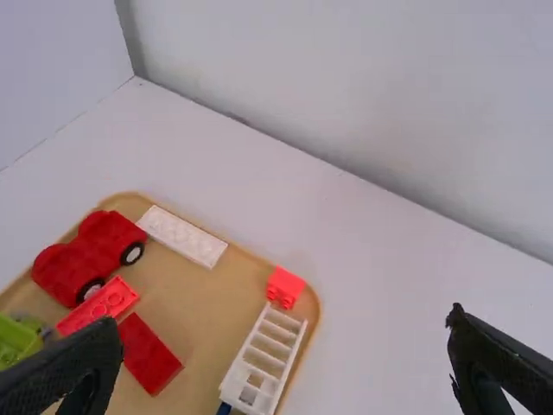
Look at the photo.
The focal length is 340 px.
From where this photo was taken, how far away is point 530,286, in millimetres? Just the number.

387

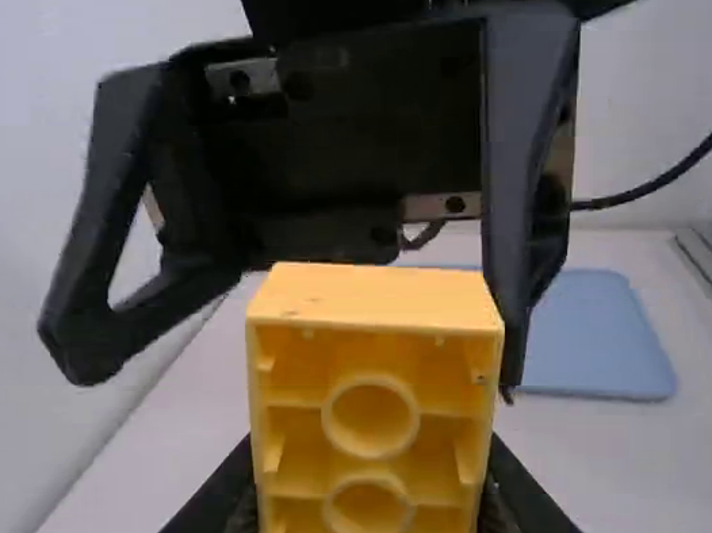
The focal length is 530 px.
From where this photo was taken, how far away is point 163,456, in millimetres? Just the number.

523

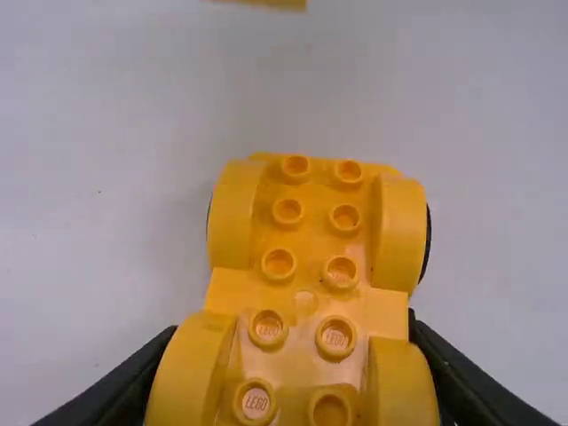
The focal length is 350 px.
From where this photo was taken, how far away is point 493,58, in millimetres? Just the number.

173

